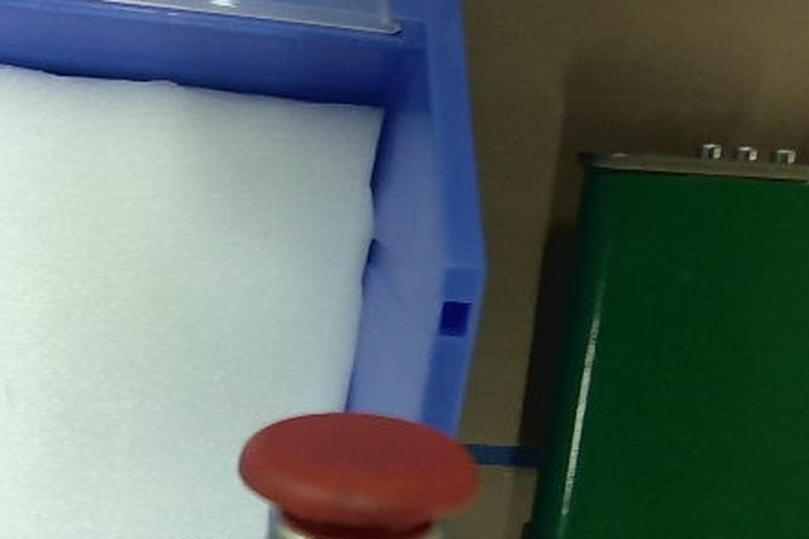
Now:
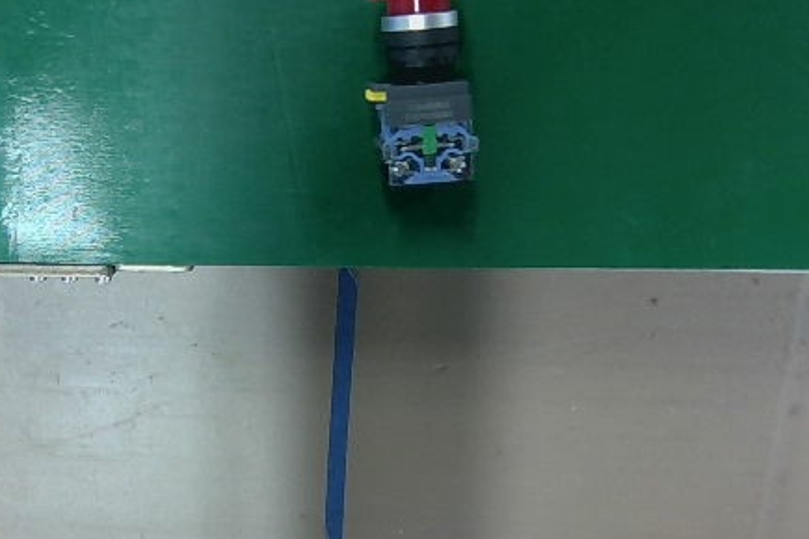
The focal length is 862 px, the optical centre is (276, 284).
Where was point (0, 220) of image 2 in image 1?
hidden
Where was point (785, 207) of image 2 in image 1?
out of view
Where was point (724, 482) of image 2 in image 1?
out of view
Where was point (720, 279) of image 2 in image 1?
out of view
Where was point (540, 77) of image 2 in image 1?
out of view
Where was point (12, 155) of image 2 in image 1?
hidden
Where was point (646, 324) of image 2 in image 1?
out of view
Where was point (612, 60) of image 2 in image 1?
out of view
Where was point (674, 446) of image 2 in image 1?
out of view
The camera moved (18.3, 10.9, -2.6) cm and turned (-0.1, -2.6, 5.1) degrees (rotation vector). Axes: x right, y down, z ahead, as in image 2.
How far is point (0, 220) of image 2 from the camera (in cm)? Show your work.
Match in image 1: hidden, so can't triangulate
Depth by eye ≈ 36.7 cm
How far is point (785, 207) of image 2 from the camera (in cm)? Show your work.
Match in image 1: out of view, so can't triangulate
Depth by eye ≈ 36.8 cm
